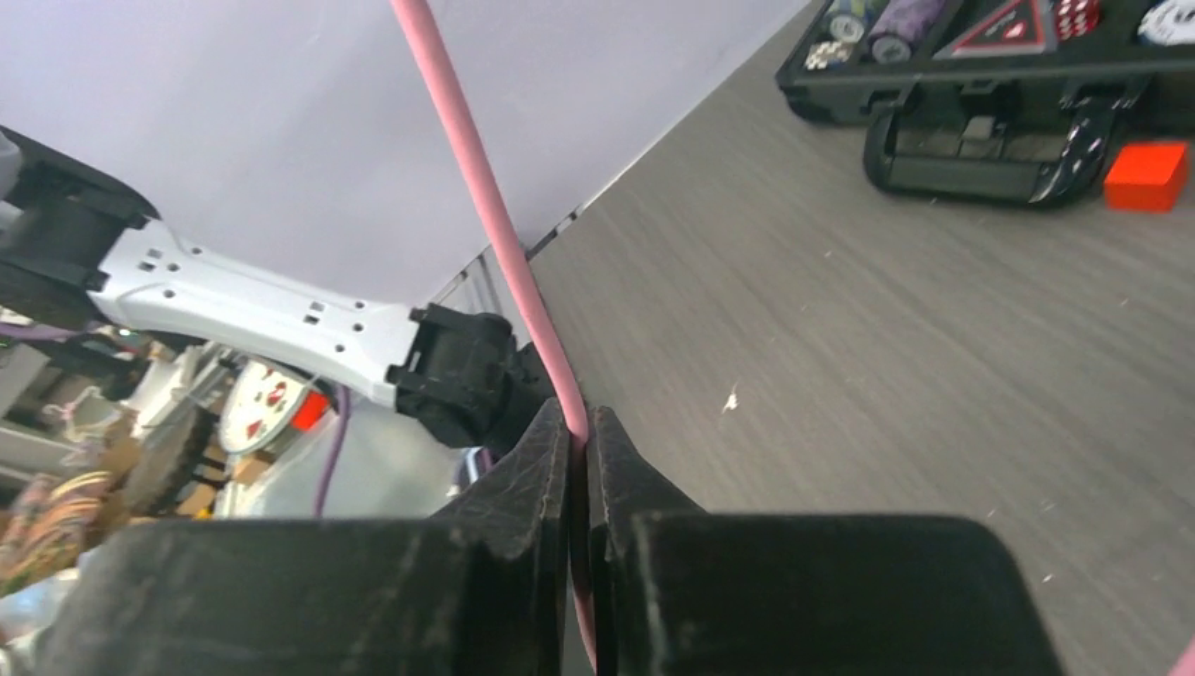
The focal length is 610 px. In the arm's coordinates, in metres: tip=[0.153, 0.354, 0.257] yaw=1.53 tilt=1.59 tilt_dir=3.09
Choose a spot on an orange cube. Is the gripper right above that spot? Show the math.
Orange cube: pixel (1147, 176)
Where the gripper would land: (870, 644)
Gap right in the image ≈ 0.203 m
Gap up in the image ≈ 0.180 m
Image right, in the arm's axes = (cos(yaw), sin(yaw)) = (cos(1.53), sin(1.53)) = (0.041, 0.999)
Image up, in the arm's axes = (-sin(yaw), cos(yaw)) = (-0.999, 0.041)
Move = gap right × image right + gap up × image up = 0.203 × (0.041, 0.999) + 0.180 × (-0.999, 0.041) = (-0.171, 0.210) m
Goal = tip + move = (0.153, 0.354) + (-0.171, 0.210) = (-0.018, 0.564) m
Distance to move = √((-0.171)² + 0.210²) = 0.271 m
Lined up (within 0.02 m)? 0.271 ≥ 0.02, so no
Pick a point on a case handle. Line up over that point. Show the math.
Case handle: pixel (1035, 183)
Where the gripper would land: (870, 644)
Gap right in the image ≈ 0.165 m
Gap up in the image ≈ 0.209 m
Image right, in the arm's axes = (cos(yaw), sin(yaw)) = (cos(1.53), sin(1.53)) = (0.041, 0.999)
Image up, in the arm's axes = (-sin(yaw), cos(yaw)) = (-0.999, 0.041)
Move = gap right × image right + gap up × image up = 0.165 × (0.041, 0.999) + 0.209 × (-0.999, 0.041) = (-0.202, 0.173) m
Goal = tip + move = (0.153, 0.354) + (-0.202, 0.173) = (-0.049, 0.527) m
Distance to move = √((-0.202)² + 0.173²) = 0.266 m
Lined up already (within 0.02 m)? 0.266 ≥ 0.02, so no
